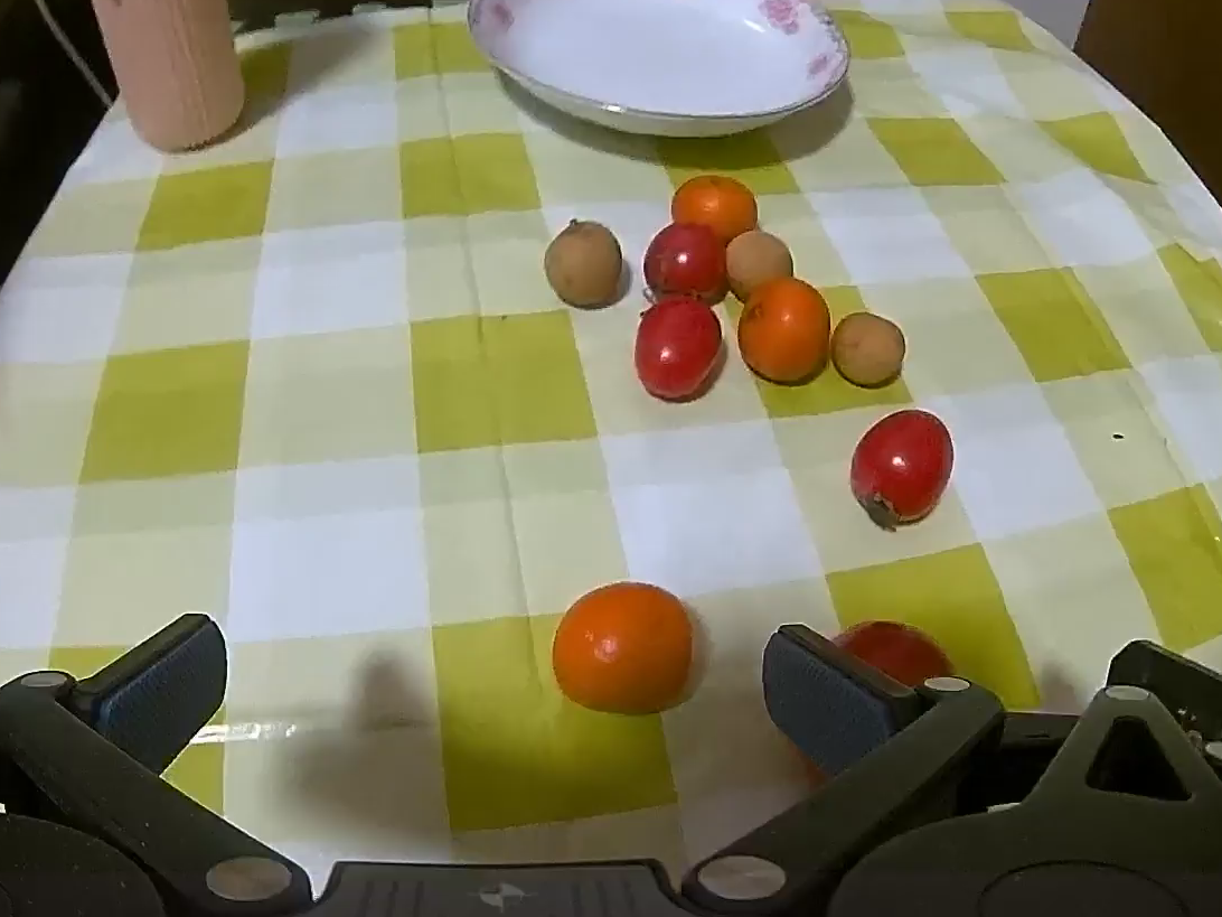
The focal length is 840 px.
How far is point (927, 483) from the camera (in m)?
0.224
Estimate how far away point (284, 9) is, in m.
0.444
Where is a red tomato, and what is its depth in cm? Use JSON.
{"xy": [903, 456], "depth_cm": 22.5}
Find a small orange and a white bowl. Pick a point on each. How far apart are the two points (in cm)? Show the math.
Small orange: pixel (623, 643), depth ≈ 19.1 cm
White bowl: pixel (629, 37), depth ≈ 40.2 cm
Offset in the image plane ≈ 26.2 cm
Depth offset = 40.2 - 19.1 = 21.1 cm
Total distance = √(offset in the image plane² + depth offset²) = √(26.2² + 21.1²) = 33.6 cm
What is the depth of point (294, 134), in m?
0.369
